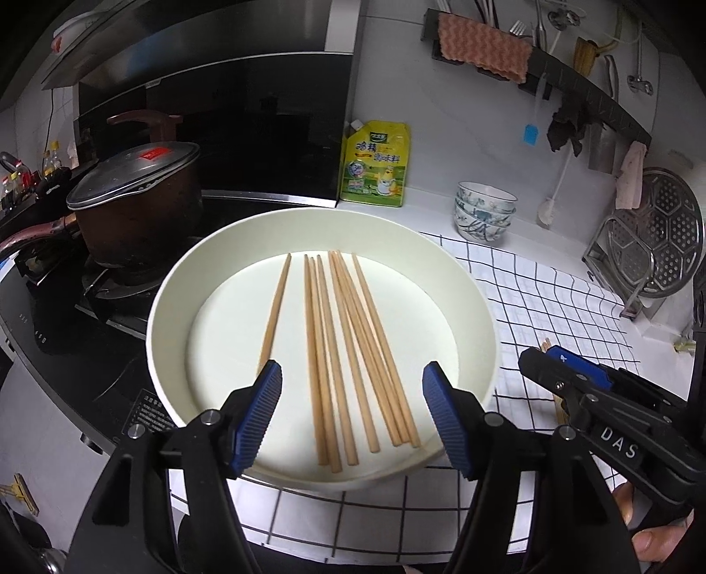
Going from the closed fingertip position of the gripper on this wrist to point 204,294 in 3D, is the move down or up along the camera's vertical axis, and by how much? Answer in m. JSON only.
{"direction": "up", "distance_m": 0.037}

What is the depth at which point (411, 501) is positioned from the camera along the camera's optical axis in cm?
16.3

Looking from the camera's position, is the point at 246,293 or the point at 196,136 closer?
the point at 246,293

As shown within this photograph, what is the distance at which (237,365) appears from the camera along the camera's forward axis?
0.703 ft

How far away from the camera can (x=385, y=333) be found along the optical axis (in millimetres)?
263

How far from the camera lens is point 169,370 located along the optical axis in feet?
0.539

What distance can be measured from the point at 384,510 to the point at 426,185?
22.14 inches

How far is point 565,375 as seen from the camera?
11.0cm

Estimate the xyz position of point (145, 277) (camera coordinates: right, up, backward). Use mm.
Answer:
(-246, 23, -252)

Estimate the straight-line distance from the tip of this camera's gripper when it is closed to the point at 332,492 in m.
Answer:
0.121

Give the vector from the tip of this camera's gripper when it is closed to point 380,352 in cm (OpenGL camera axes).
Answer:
(2.6, -1.6, -11.3)

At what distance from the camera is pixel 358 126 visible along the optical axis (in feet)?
1.489

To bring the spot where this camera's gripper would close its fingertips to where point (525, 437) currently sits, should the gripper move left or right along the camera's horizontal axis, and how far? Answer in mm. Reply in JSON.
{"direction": "right", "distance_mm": 57}

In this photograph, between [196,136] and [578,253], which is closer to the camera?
[196,136]

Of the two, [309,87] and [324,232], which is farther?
[309,87]

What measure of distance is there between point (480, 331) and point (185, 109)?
64.7 cm

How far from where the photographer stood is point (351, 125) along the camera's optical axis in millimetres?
456

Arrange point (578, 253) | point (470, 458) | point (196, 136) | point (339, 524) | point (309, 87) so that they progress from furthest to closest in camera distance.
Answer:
point (578, 253)
point (196, 136)
point (309, 87)
point (339, 524)
point (470, 458)

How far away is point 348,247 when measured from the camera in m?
0.338

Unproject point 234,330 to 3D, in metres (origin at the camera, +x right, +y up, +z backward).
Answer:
(-0.112, -0.033, -0.240)

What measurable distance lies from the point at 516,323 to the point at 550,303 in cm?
12.3

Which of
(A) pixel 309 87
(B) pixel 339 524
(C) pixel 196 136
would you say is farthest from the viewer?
(C) pixel 196 136

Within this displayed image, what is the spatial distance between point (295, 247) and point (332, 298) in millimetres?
92

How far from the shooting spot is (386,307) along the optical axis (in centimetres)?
28.8

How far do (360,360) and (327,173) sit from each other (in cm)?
37.4

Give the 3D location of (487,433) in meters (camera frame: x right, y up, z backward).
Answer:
(0.042, -0.043, -0.069)

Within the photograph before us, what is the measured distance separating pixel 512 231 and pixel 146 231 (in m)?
0.687
